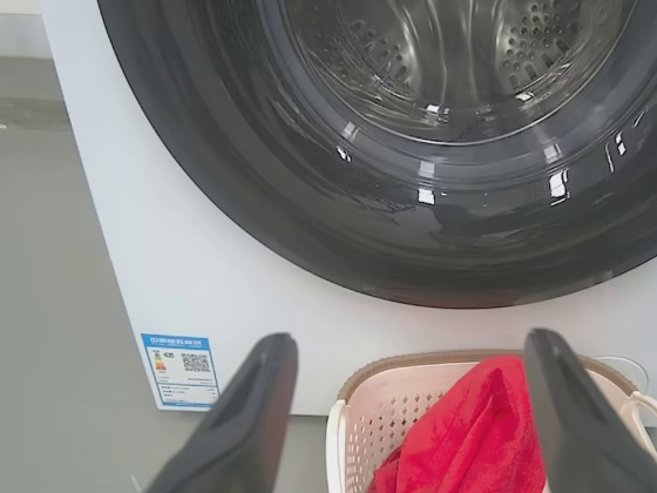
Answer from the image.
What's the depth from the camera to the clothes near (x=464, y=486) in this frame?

46.9 centimeters.

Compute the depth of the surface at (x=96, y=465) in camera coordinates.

59.7 centimeters.

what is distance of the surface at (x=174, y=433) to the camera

63.2 centimeters.

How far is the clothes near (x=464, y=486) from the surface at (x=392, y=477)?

8.4 centimeters.

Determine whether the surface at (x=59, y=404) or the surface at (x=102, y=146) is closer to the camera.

The surface at (x=102, y=146).

